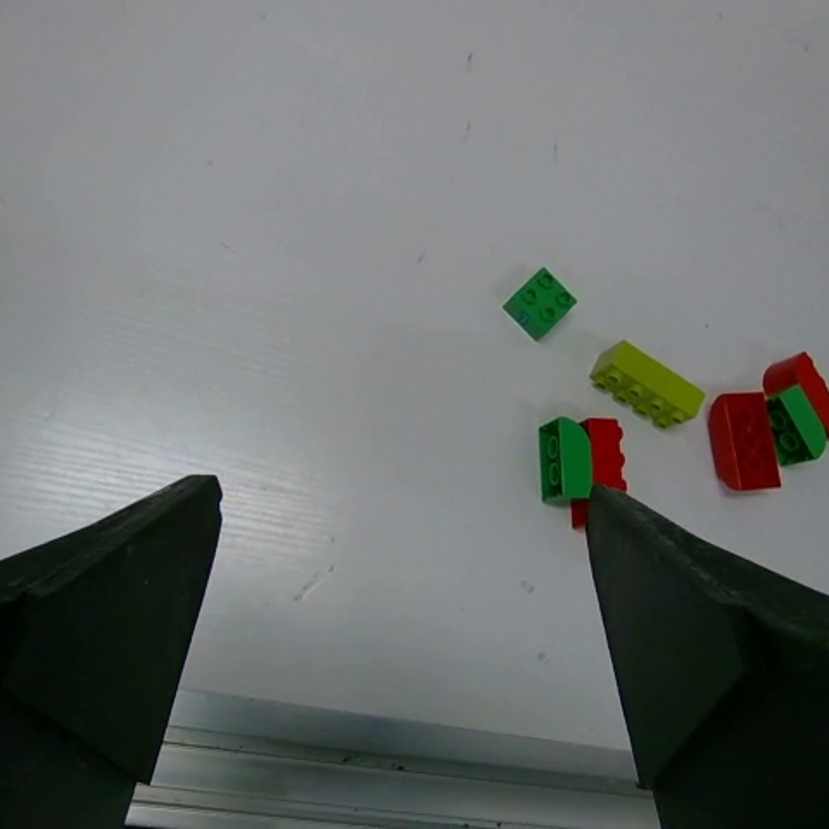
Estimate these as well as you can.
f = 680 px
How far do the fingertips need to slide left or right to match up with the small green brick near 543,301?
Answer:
right: 7.6 cm
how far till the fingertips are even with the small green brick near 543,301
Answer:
24.3 cm
